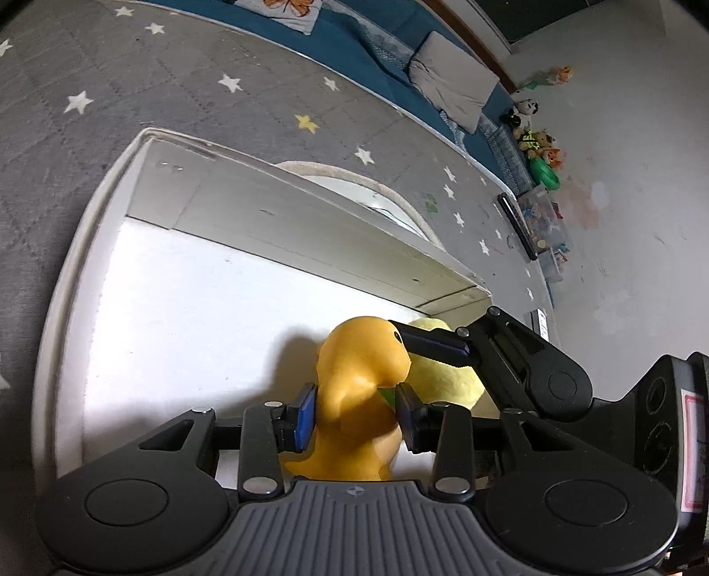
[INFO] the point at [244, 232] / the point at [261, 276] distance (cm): 3.3
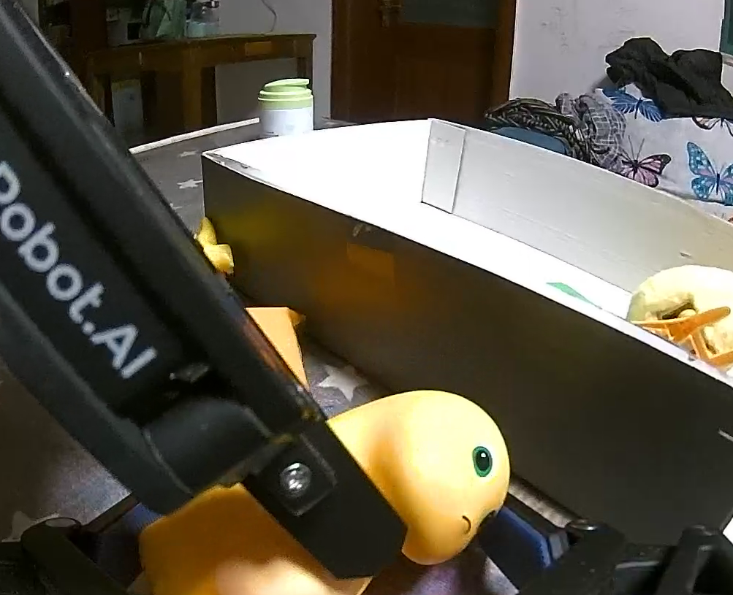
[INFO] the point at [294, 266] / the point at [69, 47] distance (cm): 424.7
